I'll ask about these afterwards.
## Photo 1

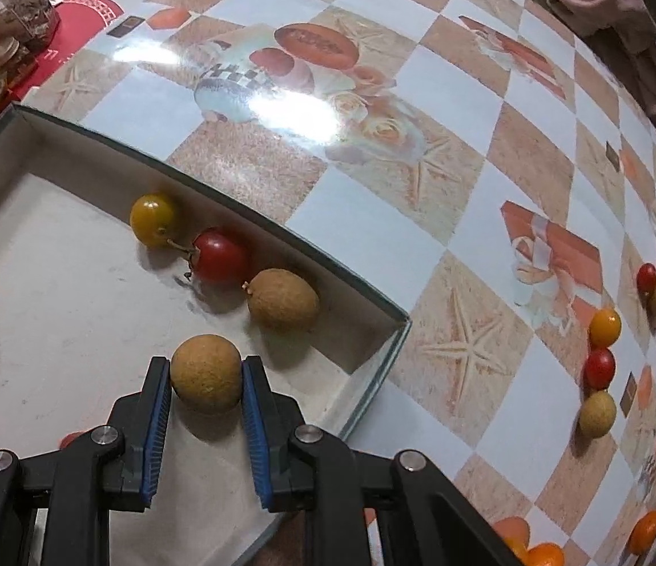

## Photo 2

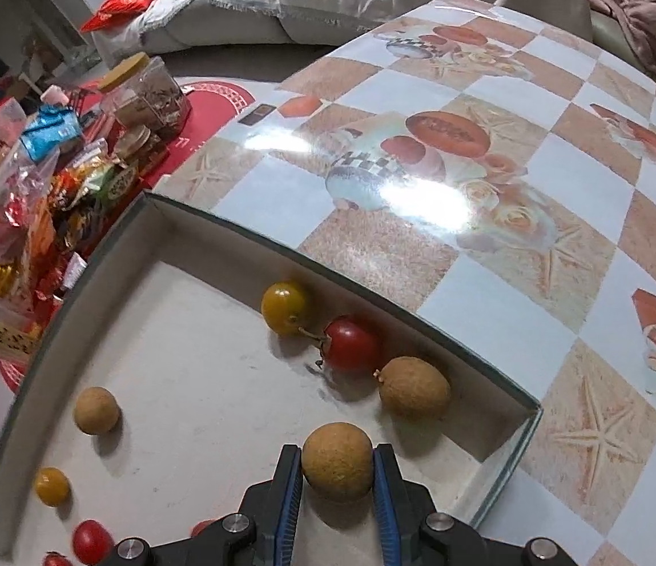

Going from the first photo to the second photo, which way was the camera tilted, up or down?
up
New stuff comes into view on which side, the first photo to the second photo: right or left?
left
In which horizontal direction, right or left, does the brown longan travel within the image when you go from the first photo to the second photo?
right
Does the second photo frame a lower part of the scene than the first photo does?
no
